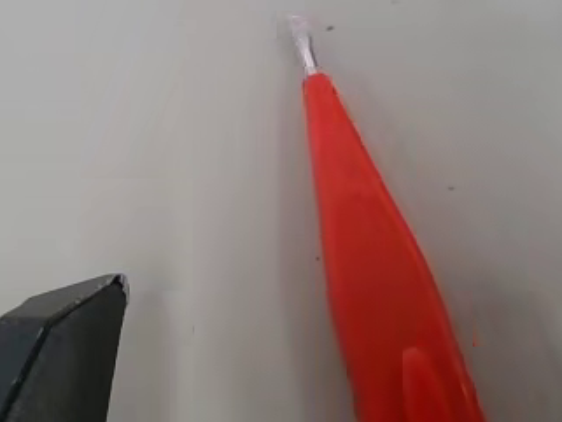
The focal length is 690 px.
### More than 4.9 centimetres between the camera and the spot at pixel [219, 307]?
yes

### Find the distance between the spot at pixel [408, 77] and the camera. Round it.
Roughly 14 centimetres from the viewpoint.

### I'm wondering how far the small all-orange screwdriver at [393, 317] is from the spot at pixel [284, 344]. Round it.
It comes to 2 centimetres.

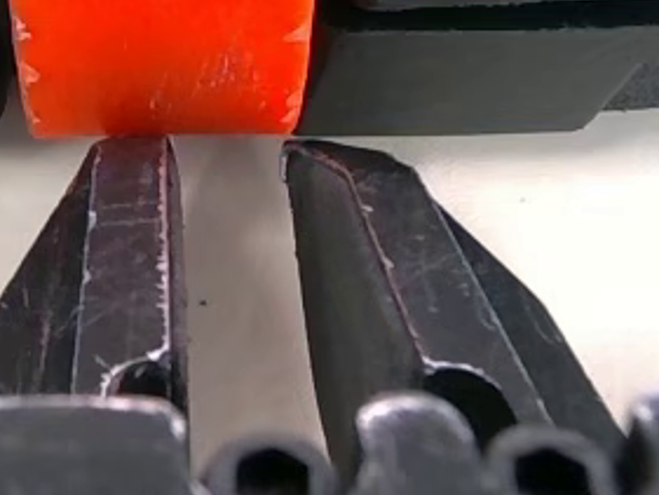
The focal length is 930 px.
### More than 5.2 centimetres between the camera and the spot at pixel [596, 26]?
yes

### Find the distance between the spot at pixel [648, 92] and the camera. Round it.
Roughly 12 centimetres from the viewpoint.

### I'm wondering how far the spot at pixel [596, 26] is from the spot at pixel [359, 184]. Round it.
It comes to 3 centimetres.

